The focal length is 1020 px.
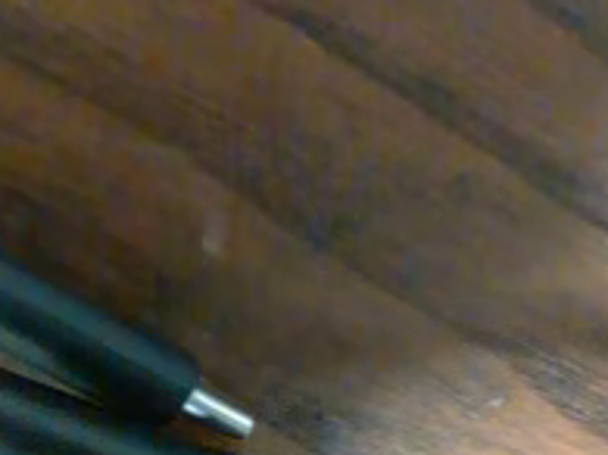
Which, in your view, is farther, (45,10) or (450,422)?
(450,422)

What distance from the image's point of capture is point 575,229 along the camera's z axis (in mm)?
91

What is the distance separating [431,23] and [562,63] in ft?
0.038

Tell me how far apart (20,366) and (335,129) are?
33 mm

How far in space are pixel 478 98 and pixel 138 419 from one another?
3.9 cm

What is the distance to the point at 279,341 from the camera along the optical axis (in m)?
0.089

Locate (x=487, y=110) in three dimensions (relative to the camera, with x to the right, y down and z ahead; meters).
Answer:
(0.014, -0.009, 0.083)

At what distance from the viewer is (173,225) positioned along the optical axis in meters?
0.082

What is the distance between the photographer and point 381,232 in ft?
0.284

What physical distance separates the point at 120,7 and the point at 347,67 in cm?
1.8

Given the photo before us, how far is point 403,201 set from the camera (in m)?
0.085

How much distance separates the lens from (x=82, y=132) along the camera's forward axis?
76mm

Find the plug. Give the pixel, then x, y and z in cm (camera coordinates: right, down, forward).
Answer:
(104,363), at (-1.6, 1.1, 8.2)

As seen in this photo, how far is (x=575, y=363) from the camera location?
97 millimetres

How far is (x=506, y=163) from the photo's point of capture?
0.282 feet

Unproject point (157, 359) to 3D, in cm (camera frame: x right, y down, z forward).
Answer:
(-1.2, 1.1, 8.4)
